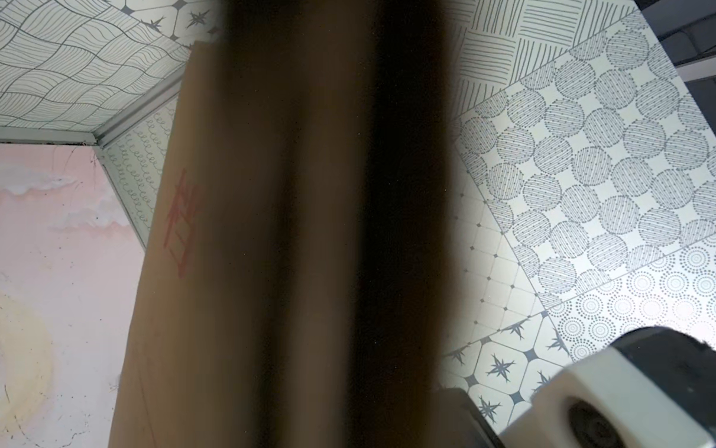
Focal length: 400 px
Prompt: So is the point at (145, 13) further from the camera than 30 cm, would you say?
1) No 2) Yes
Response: 2

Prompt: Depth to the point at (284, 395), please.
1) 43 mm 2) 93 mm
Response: 2

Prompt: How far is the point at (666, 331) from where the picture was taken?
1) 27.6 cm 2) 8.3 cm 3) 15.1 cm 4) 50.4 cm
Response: 3

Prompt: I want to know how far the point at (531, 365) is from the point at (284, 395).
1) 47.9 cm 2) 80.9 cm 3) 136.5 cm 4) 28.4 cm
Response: 2

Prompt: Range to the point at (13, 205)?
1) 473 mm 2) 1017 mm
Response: 1

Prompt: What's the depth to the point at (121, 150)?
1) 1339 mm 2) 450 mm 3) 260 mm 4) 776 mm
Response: 4

